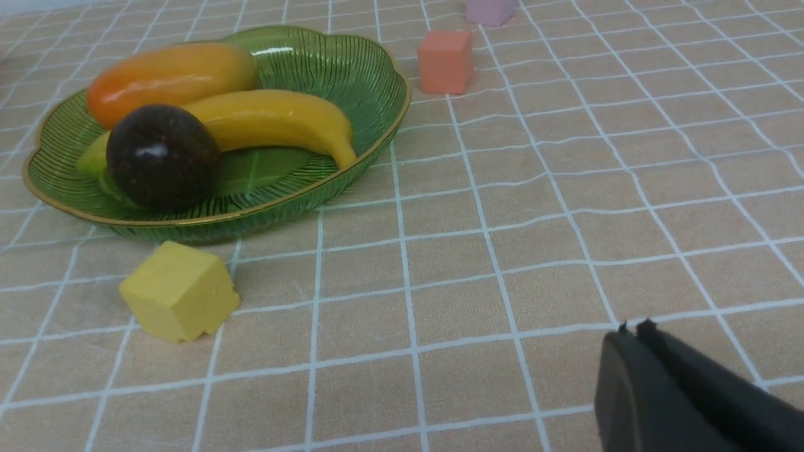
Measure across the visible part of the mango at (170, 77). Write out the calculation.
Real size ≈ 11.4 cm
Edge pixels: (87, 101), (252, 55)
Size in pixels = √((252 − 87)² + (101 − 55)²) = 171 px
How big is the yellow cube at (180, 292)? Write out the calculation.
Real size ≈ 4.8 cm
Edge pixels: (147, 258), (216, 330)
Size in pixels = √((216 − 147)² + (330 − 258)²) = 100 px
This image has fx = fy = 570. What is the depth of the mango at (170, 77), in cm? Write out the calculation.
Depth = focal length × real size ÷ size in pixels = 570 × 11.4 ÷ 171 = 38.0 cm
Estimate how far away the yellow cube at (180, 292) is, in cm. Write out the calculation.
Depth = focal length × real size ÷ size in pixels = 570 × 4.8 ÷ 100 = 27.4 cm
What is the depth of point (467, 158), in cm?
38.3
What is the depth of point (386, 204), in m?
0.354
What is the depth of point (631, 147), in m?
0.376
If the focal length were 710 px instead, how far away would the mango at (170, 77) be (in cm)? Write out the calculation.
Depth = focal length × real size ÷ size in pixels = 710 × 11.4 ÷ 171 = 47.3 cm
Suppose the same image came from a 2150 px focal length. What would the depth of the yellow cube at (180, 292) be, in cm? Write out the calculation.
Depth = focal length × real size ÷ size in pixels = 2150 × 4.8 ÷ 100 = 103.2 cm
